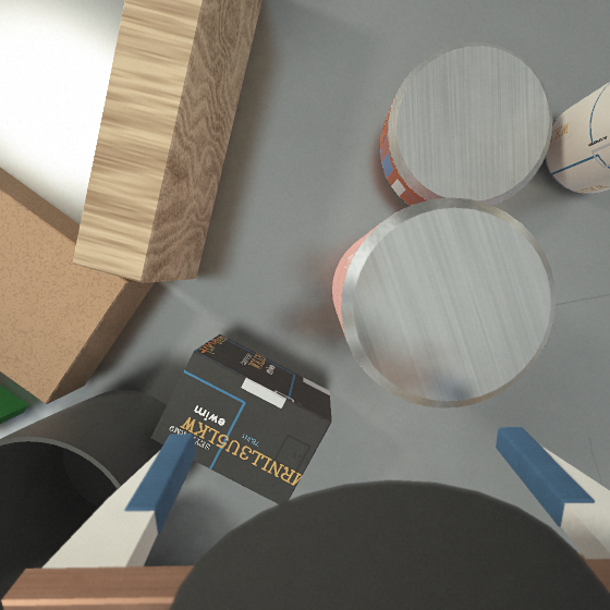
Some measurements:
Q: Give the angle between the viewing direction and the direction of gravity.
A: 6 deg.
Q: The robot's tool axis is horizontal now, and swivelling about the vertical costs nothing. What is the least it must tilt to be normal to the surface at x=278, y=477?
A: 90 deg.
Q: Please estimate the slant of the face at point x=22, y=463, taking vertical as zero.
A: 4 deg.
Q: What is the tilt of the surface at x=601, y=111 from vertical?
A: 0 deg.
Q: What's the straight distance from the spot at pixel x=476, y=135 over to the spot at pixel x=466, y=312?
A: 4.6 inches.
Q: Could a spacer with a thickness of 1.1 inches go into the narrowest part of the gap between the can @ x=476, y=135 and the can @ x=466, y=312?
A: No.
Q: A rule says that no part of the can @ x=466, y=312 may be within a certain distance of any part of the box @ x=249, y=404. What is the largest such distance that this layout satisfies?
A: 1.6 inches.
